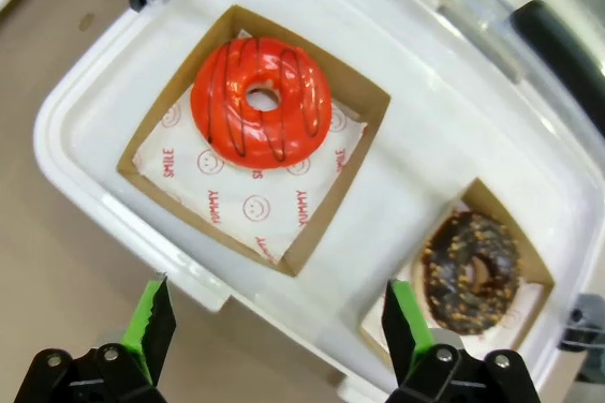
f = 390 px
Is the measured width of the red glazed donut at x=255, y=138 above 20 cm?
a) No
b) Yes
a) No
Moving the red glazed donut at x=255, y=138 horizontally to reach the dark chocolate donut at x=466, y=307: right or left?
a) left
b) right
b) right
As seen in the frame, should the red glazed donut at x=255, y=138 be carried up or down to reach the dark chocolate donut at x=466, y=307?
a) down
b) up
a) down
